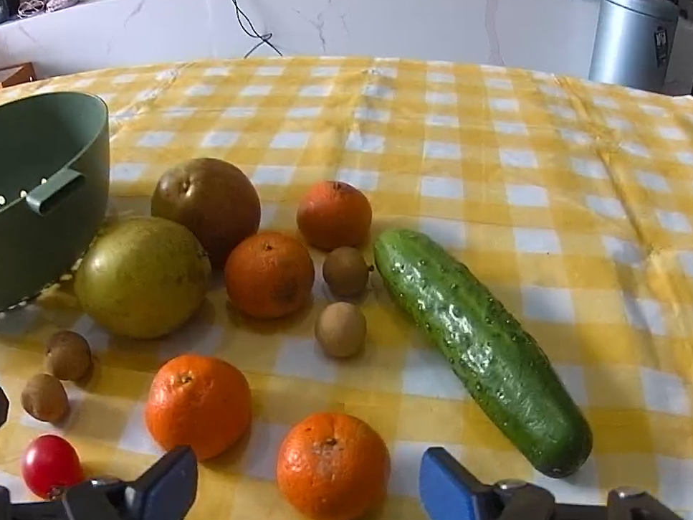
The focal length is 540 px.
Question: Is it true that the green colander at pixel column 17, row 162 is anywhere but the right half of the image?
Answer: yes

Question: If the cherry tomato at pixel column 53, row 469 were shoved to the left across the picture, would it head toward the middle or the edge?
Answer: the edge

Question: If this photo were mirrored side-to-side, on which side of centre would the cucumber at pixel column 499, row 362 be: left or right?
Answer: left

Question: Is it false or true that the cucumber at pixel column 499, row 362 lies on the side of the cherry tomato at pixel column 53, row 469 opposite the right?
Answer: false

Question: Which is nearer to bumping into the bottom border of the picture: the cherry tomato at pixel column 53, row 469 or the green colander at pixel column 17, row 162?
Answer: the cherry tomato

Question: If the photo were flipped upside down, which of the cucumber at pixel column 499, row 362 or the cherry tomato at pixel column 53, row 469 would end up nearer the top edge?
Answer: the cherry tomato

